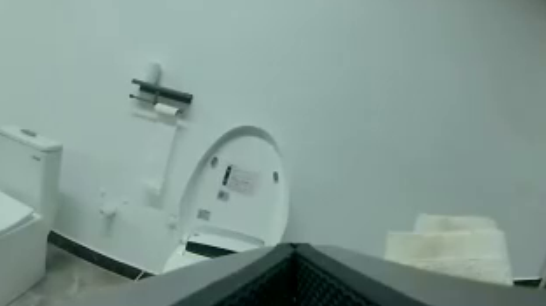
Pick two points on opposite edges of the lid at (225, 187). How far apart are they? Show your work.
Physical span: about 42.9 cm
Opposite edges: (186, 187), (287, 187)
Span in the image = 287 - 186 = 101 px
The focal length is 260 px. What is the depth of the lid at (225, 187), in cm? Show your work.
Distance from the camera = focal length * physical span / span in the image = 260 * 42.9 / 101 = 110.4 cm
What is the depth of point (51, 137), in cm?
120.5
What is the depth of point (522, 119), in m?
1.292
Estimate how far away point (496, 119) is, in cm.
128.5
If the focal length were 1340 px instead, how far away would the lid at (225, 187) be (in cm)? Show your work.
Distance from the camera = focal length * physical span / span in the image = 1340 * 42.9 / 101 = 569.2 cm
